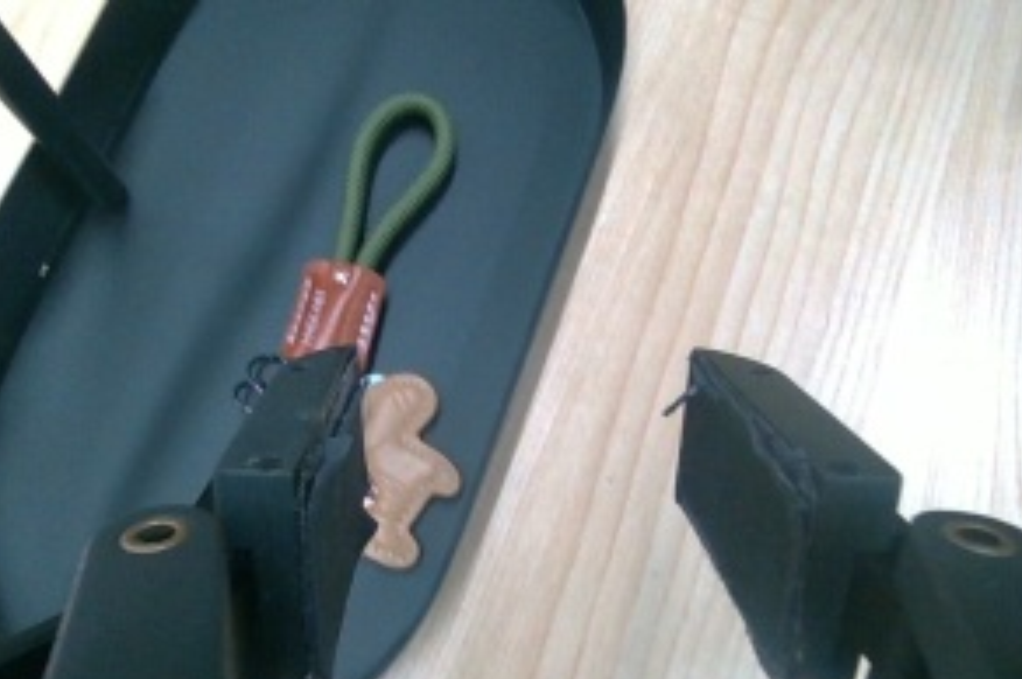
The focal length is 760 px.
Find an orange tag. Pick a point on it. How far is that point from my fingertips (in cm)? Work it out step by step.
Where the fingertips would meet: at (509, 387), depth: about 10.8 cm
Orange tag: at (337, 306), depth: about 23.6 cm
Ahead = object depth - fingertip depth = 23.6 - 10.8 = 12.8 cm
Right of the fingertips: about -4.8 cm
Down from the fingertips: about -3.1 cm
Total distance = sqrt(ahead^2 + right^2 + down^2) = sqrt(12.8^2 + (-4.8)^2 + (-3.1)^2) = 14.0 cm
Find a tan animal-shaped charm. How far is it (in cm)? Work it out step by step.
Location: (411, 474)
Edges: (411, 376), (411, 565)
Size in pixels = 565 - 376 = 189 px
Actual size: about 5.7 cm
Depth = focal length * actual size / size in pixels = 760 * 5.7 / 189 = 22.9 cm
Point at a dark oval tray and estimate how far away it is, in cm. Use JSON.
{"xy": [71, 414], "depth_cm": 23.1}
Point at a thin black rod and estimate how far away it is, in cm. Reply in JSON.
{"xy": [15, 82], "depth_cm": 18.7}
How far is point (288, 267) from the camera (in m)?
0.242
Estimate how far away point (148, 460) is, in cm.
22.9
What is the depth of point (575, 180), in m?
0.253
